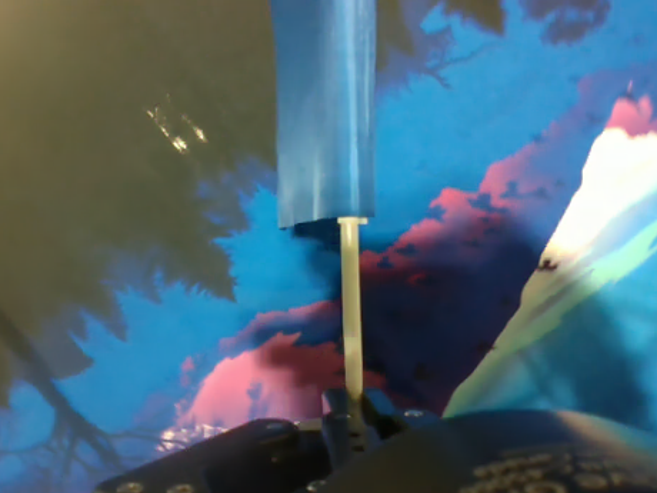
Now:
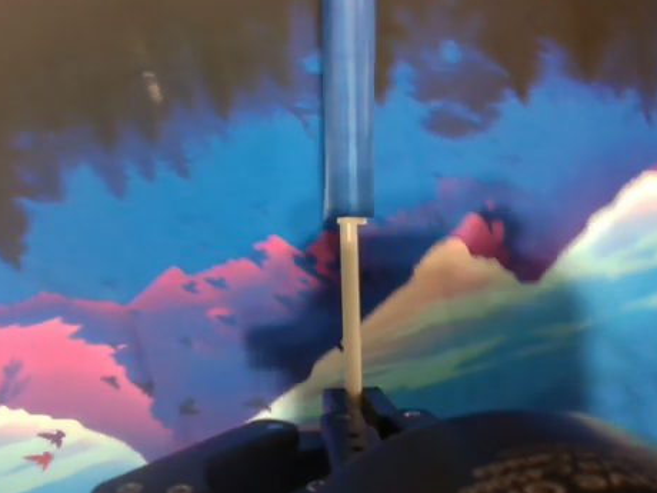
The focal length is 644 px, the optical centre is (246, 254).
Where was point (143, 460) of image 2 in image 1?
hidden
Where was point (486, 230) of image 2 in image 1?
[633, 117]
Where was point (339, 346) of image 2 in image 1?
[536, 270]
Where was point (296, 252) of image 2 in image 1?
[468, 199]
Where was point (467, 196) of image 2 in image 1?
[605, 93]
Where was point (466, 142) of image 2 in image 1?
[587, 45]
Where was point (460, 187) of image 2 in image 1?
[596, 87]
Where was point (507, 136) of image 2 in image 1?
[621, 27]
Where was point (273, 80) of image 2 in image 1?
[398, 56]
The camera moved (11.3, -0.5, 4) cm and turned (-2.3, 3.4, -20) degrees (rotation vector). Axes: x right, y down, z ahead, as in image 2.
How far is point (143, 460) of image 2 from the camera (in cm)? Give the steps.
Same point in image 1: hidden, so can't triangulate
Depth by eye ≈ 48.3 cm
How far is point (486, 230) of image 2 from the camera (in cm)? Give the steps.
Same point in image 1: (633, 117)
Lens distortion: small
Without the rotation = (633, 117) rotated by (2.3, -3.4, 20) degrees = (612, 226)
Shift in x = 612 - 486 = 126 px
Pixels from centre = 612 - 246 = 366 px
Depth = (focal length * move right - pixels from centre * move ahead) / shift = (644 * 11.3 - 366 * 4) / 126 = (7277.2 - 1464) / 126 = 5813.2 / 126 = 46.1 cm
